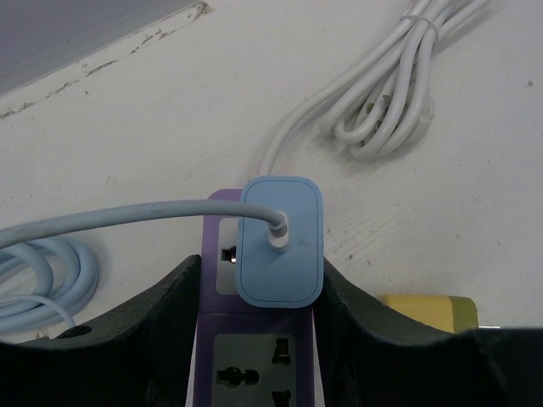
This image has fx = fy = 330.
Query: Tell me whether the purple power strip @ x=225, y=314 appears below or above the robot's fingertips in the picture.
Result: Below
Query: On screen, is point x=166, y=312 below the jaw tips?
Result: Yes
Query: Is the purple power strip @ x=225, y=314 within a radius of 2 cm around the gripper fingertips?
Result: No
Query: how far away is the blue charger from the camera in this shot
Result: 10.1 cm
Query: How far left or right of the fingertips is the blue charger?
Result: Right by 0.7 cm
